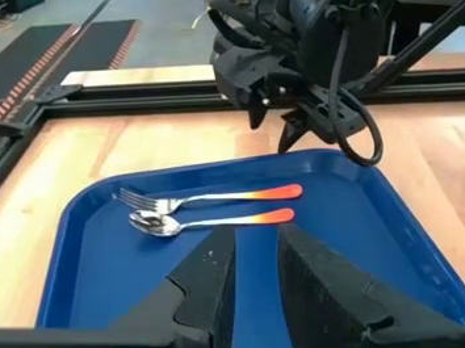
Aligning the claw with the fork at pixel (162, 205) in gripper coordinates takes 72mm to the left and 137mm down.
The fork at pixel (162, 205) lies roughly 371mm from the fingertips.
